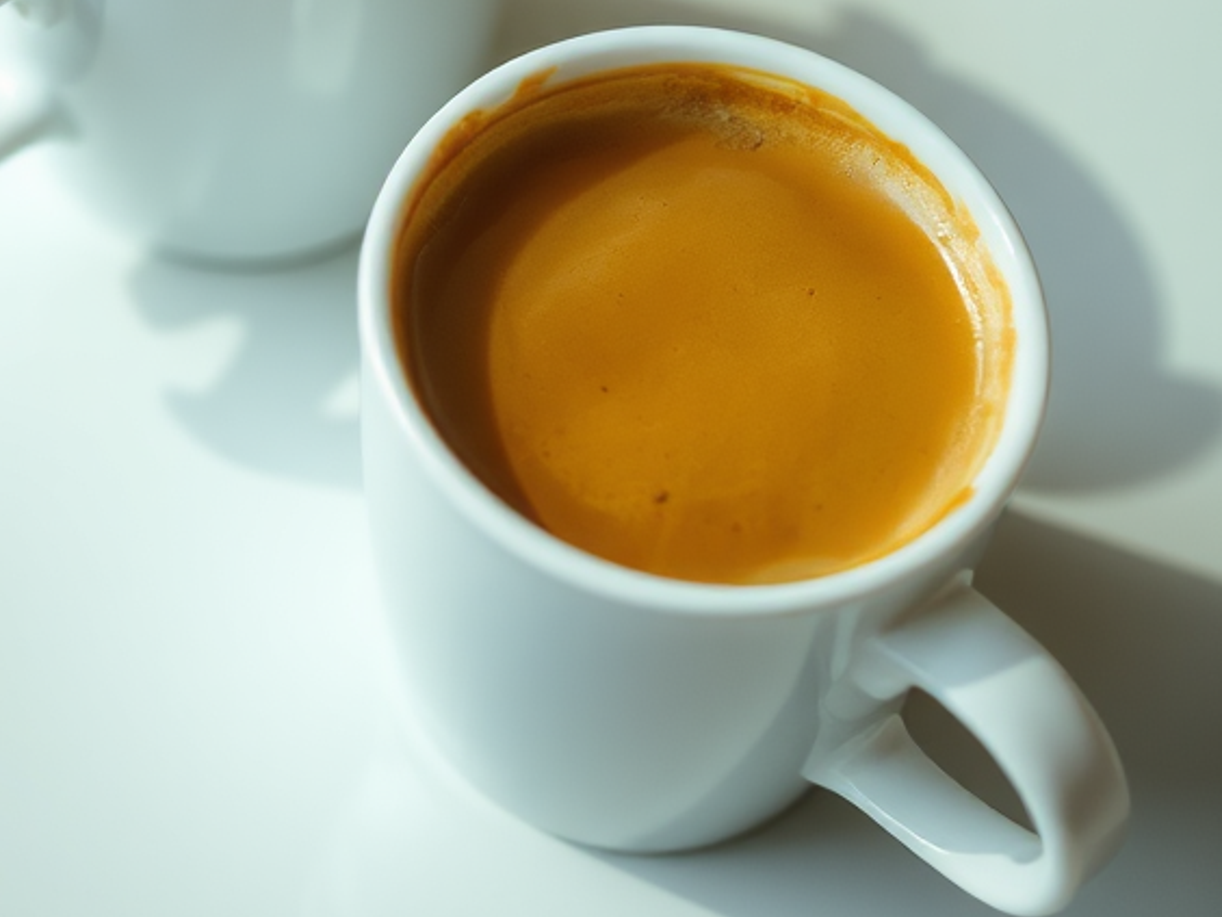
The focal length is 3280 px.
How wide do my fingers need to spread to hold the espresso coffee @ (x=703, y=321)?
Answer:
approximately 61 mm
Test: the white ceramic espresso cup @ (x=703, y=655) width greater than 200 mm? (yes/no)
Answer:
no
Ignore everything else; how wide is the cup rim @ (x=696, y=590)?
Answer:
approximately 64 mm
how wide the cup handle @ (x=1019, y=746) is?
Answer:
approximately 29 mm
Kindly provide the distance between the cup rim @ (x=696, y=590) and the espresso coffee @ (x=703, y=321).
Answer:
approximately 41 mm
